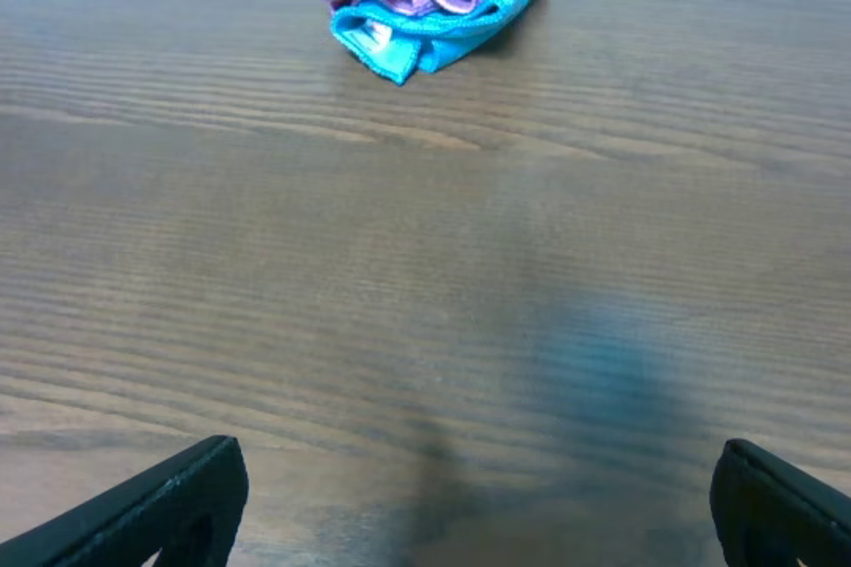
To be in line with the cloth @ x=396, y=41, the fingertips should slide 5.0 centimeters to the left.
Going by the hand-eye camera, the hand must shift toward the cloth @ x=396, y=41 up.
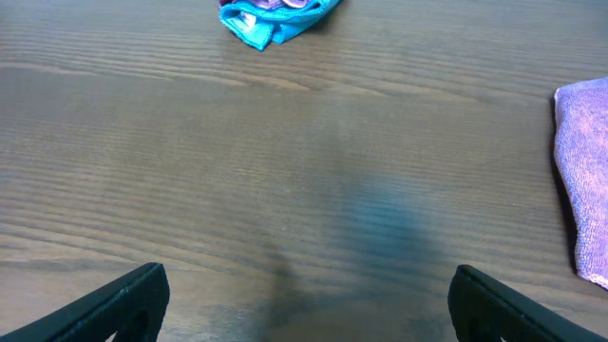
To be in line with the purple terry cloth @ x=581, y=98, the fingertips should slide 23.9 centimeters to the right.
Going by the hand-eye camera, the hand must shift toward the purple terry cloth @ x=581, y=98 up.
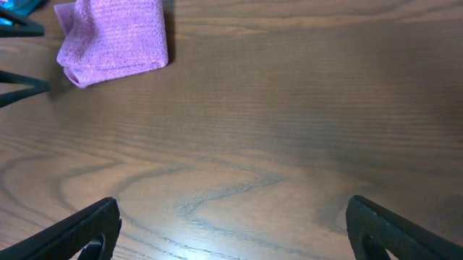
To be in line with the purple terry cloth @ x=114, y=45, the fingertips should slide 15.3 centimeters to the left.
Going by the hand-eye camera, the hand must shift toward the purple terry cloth up.
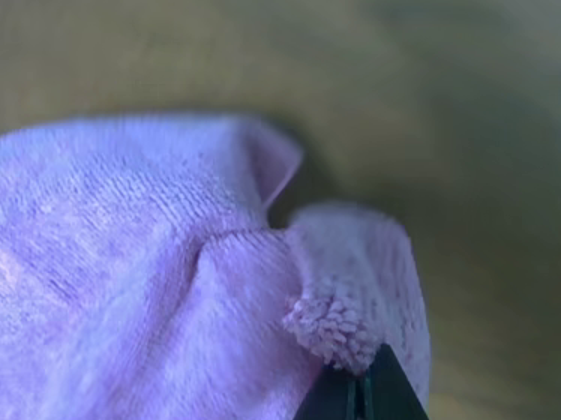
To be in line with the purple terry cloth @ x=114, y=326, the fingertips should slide 9.4 centimeters to the left.
